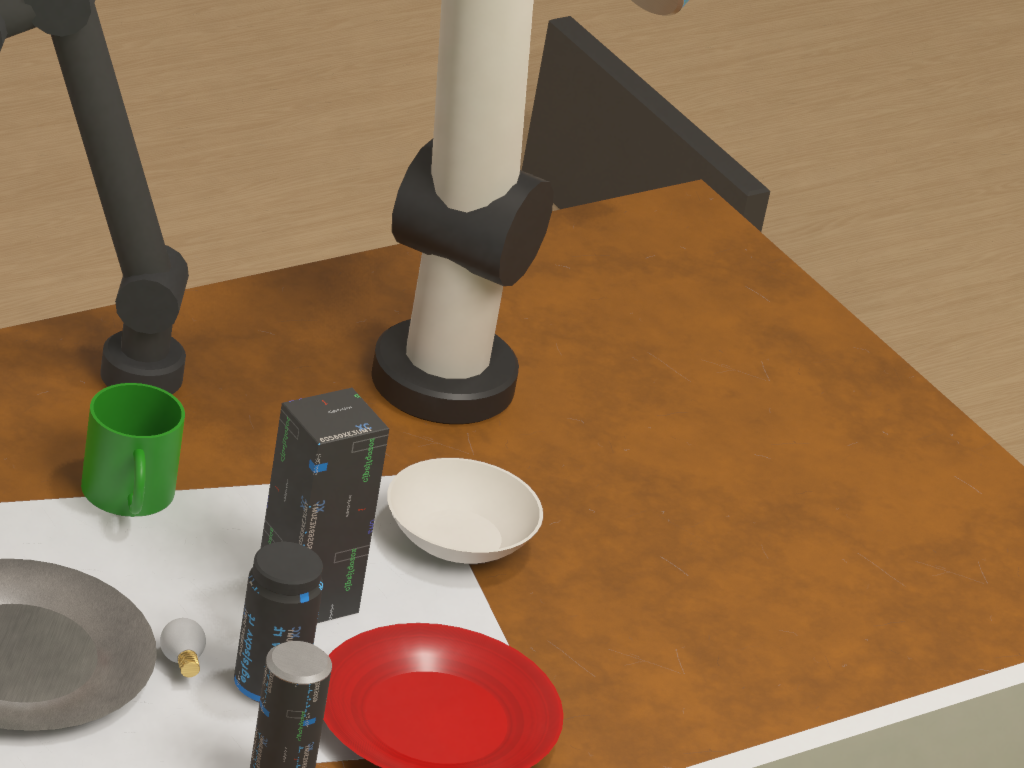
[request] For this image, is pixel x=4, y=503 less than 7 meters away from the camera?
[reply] yes
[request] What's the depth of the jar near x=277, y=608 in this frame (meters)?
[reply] 3.17
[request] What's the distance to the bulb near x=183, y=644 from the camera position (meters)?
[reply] 3.23
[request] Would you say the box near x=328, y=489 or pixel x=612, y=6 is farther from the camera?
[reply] pixel x=612, y=6
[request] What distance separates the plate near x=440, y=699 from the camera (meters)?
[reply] 3.27
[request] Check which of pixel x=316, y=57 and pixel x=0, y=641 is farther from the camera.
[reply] pixel x=316, y=57
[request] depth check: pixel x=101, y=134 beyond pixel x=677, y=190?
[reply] no
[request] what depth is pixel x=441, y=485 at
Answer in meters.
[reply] 3.50
